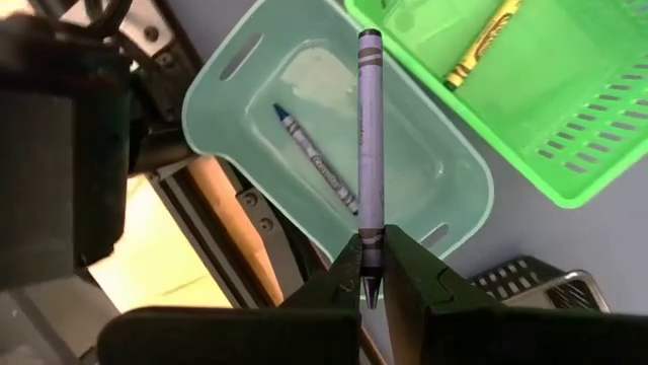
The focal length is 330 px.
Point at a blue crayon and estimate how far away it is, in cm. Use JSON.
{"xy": [316, 160], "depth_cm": 23.0}
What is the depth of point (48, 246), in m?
0.098
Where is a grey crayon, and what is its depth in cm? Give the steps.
Position in the image: (369, 142)
Edges: (369, 29), (371, 307)
Apparent size = sqrt((371 - 369)^2 + (307 - 29)^2) = 278 px
Physical size ≈ 8.8 cm
Distance = focal length * physical size / apparent size = 330 * 8.8 / 278 = 10.4 cm
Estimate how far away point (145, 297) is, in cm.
29.1
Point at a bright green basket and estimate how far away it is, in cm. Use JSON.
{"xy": [567, 121], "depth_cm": 19.8}
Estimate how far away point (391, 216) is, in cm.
23.5
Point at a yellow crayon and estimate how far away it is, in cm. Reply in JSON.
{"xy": [484, 43], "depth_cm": 18.5}
